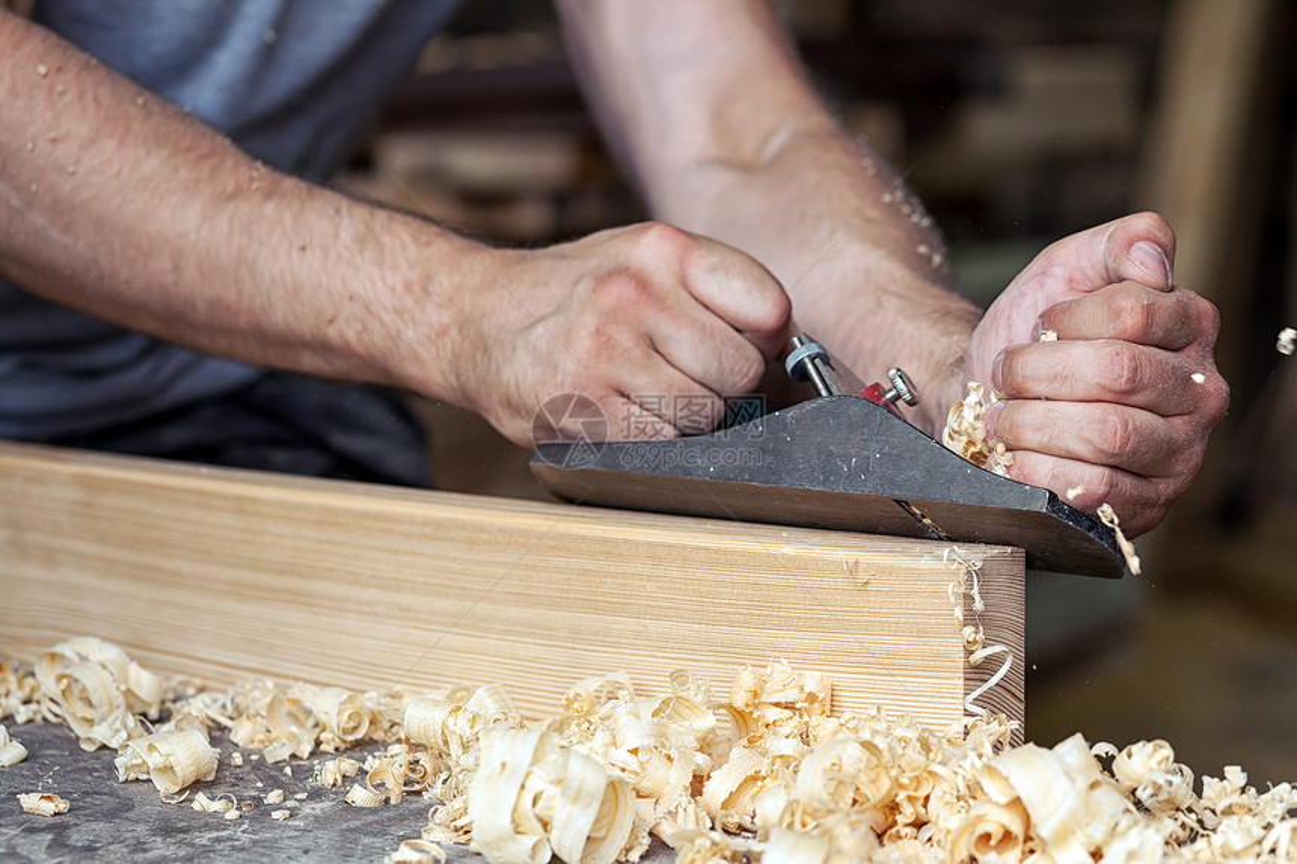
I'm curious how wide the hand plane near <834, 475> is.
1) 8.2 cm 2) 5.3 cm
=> 2
